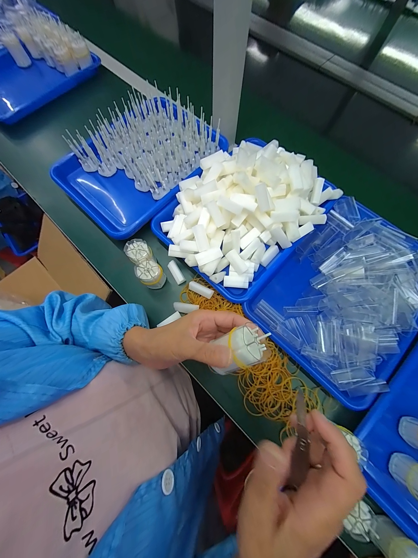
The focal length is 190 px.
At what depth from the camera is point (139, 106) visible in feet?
1.430

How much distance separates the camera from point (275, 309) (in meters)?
0.354

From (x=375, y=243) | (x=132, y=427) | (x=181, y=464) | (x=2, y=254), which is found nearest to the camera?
(x=132, y=427)

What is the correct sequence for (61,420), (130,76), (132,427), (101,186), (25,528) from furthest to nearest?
(130,76) > (101,186) > (132,427) > (61,420) > (25,528)

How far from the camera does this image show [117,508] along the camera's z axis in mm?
174

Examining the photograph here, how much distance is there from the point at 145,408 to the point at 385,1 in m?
1.493

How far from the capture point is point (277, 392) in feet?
1.031

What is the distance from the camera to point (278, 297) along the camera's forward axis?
36.1 cm

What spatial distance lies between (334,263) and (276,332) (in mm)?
168

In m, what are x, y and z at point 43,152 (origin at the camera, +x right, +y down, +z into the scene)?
(-0.446, -0.340, 0.521)

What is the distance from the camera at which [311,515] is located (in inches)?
5.15

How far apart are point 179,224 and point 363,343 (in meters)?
0.372

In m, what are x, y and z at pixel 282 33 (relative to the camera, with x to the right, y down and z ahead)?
(0.235, -0.783, 0.619)

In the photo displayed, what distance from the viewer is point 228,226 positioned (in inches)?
14.88

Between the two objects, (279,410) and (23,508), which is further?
(279,410)

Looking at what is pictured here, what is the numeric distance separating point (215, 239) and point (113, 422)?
0.961 ft

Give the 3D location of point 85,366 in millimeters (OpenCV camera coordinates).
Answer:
(-151, 106, 236)

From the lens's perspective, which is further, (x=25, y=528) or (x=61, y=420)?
(x=61, y=420)

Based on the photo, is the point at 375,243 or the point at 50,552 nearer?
the point at 50,552

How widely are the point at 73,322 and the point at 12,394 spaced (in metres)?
0.129

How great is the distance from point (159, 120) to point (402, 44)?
2234 mm

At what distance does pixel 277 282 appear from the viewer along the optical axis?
1.223 ft

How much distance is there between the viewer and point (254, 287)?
34.7 cm
